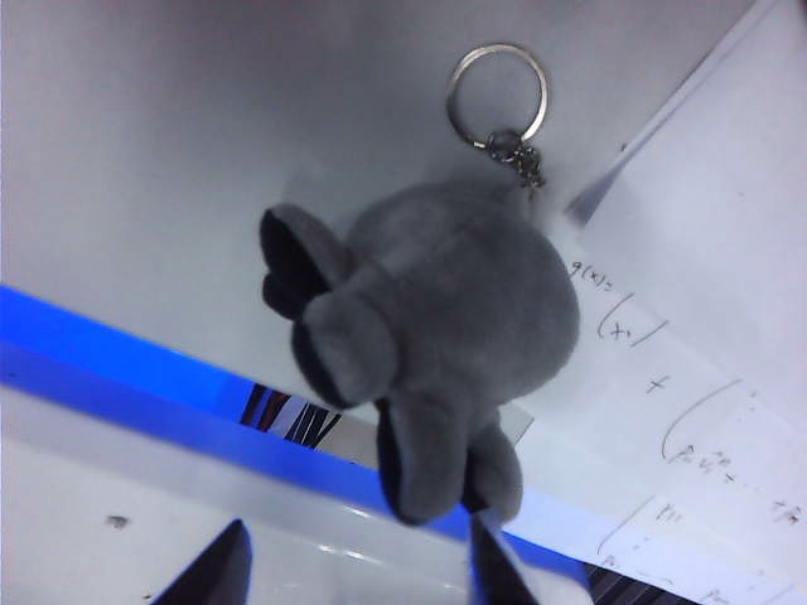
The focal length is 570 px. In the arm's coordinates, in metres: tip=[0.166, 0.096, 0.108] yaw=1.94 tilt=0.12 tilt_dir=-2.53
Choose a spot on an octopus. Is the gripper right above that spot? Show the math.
Octopus: pixel (435, 327)
Where the gripper would land: (363, 491)
Offset right in the image ≈ 0.012 m
Offset up in the image ≈ 0.023 m
Image right, in the arm's axes = (cos(yaw), sin(yaw)) = (cos(1.94), sin(1.94)) = (-0.361, 0.933)
Image up, in the arm's axes = (-sin(yaw), cos(yaw)) = (-0.933, -0.361)
Move = offset right × image right + offset up × image up = 0.012 × (-0.361, 0.933) + 0.023 × (-0.933, -0.361) = (-0.026, 0.003) m
Goal = tip + move = (0.166, 0.096) + (-0.026, 0.003) = (0.140, 0.099) m
Distance to move = √((-0.026)² + 0.003²) = 0.026 m
Lined up (within 0.02 m)? 0.026 ≥ 0.02, so no
